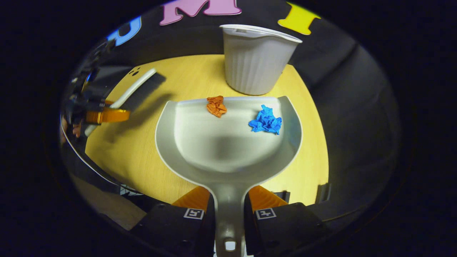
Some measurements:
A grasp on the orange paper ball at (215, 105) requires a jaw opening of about 1 in.
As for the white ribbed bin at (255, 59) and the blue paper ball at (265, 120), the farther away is the white ribbed bin.
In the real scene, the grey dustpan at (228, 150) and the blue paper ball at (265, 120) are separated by 3 in, point to point.
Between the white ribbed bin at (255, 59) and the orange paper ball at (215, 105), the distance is 6 in.
